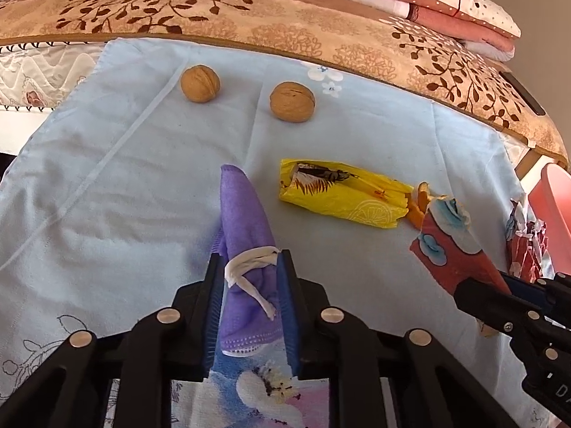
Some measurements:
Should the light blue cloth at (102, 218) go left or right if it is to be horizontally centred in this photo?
right
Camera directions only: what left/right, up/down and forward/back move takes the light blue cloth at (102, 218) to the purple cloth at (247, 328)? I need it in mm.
93 right, then 43 down, then 48 back
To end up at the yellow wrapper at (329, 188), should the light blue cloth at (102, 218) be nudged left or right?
right
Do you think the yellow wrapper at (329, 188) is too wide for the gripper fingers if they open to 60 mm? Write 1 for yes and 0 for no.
0
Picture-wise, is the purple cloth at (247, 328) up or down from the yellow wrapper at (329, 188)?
down
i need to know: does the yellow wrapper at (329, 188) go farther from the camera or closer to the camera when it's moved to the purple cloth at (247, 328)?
closer
